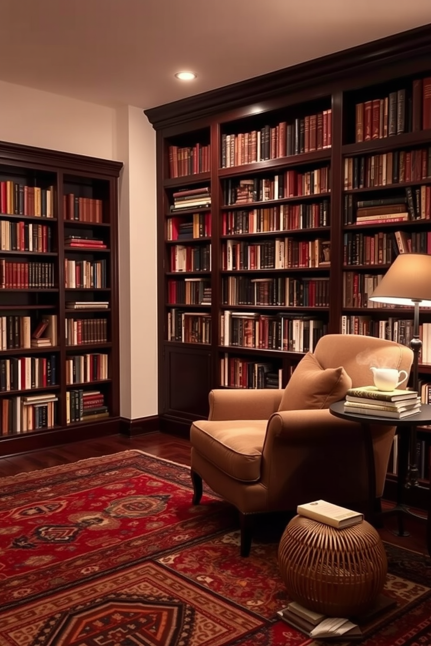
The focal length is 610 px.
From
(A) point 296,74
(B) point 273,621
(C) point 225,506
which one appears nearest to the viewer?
(B) point 273,621

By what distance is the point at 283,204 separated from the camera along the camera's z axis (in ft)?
14.1

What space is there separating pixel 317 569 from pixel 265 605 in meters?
0.32

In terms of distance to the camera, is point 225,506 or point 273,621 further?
point 225,506

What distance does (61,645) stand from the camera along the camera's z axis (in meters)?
2.04

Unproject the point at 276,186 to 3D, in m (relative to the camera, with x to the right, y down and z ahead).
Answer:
(0.44, -0.97, 4.32)

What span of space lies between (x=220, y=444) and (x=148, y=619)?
35.0 inches

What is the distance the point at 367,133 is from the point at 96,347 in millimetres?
2671

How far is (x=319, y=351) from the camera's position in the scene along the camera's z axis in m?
3.33

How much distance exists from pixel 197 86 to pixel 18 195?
153 cm

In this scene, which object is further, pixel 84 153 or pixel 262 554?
pixel 84 153

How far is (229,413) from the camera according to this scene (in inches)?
133

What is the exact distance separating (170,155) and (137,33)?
1.58 meters

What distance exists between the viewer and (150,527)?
3.05m

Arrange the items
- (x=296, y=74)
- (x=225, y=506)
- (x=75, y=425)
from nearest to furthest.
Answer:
(x=225, y=506), (x=296, y=74), (x=75, y=425)

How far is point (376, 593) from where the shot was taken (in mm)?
2186

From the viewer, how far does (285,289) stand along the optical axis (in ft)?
14.2

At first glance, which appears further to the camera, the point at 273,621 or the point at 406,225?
the point at 406,225

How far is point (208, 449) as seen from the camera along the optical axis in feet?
9.89

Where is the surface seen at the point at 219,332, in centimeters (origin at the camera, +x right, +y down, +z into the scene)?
(3, 7, 470)

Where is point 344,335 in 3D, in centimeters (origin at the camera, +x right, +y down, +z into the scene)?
(70, 7, 329)

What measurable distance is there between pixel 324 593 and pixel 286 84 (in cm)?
323

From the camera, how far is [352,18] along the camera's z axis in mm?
3277
